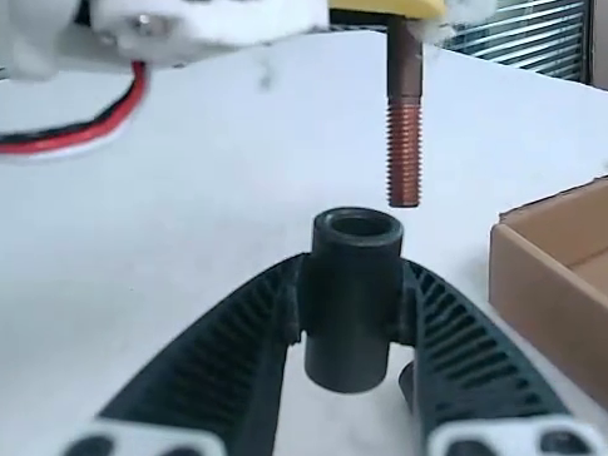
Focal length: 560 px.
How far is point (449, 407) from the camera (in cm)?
8.5
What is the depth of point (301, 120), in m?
0.388
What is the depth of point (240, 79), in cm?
46.3
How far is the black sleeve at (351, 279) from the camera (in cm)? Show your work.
True span ≈ 4.1 cm
Edges: (342, 393), (358, 207)
Span in pixels = √((358 - 342)² + (393 - 207)²) = 187 px
Distance = focal length · true span / span in pixels = 560 · 4.1 / 187 = 12.3 cm
